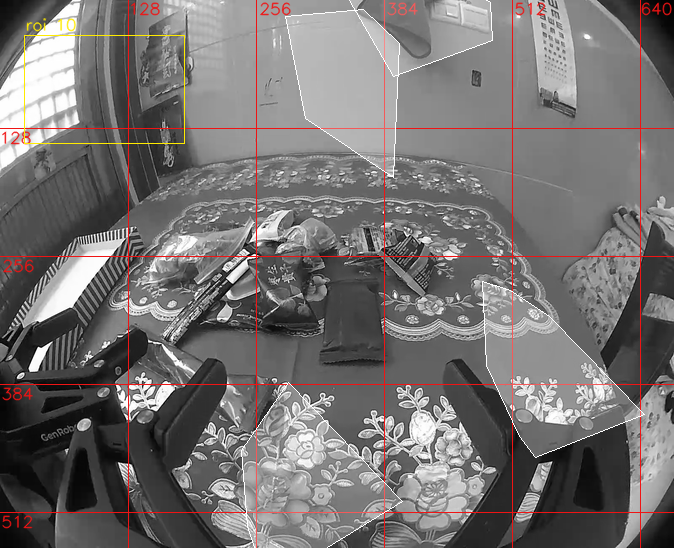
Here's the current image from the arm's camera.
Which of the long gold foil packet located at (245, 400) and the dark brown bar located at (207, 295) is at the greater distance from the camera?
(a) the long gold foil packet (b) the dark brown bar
b
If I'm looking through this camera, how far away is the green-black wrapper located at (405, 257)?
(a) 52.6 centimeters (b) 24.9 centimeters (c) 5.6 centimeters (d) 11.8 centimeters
b
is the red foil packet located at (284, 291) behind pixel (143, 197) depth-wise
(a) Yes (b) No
b
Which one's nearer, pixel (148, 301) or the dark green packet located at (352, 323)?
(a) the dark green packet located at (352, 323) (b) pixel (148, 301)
a
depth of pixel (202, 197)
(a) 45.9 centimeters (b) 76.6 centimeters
a
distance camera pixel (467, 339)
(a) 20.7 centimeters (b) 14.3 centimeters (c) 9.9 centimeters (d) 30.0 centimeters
a
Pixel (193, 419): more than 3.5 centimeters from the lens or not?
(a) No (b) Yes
b
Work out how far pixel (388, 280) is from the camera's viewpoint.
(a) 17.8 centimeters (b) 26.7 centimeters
b
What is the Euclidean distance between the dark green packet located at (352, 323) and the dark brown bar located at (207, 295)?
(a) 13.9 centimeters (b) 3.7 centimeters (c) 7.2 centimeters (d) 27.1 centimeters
a
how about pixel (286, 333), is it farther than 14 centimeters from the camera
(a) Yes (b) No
a
